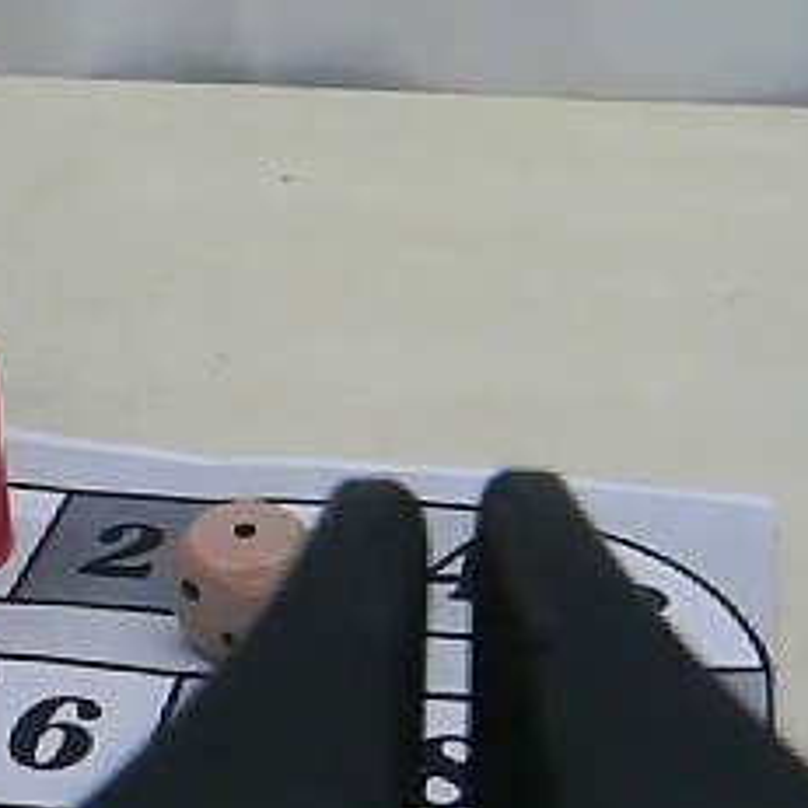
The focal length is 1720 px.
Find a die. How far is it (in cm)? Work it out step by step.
Location: (239, 547)
Opposite edges: (183, 632), (268, 504)
Apparent span = √((268 - 183)² + (632 - 504)²) = 154 px
Physical span ≈ 3.7 cm
Distance from the camera = focal length × physical span / apparent span = 1720 × 3.7 / 154 = 41.3 cm
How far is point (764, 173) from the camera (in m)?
0.667
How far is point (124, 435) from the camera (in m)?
0.509
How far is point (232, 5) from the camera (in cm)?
74.2
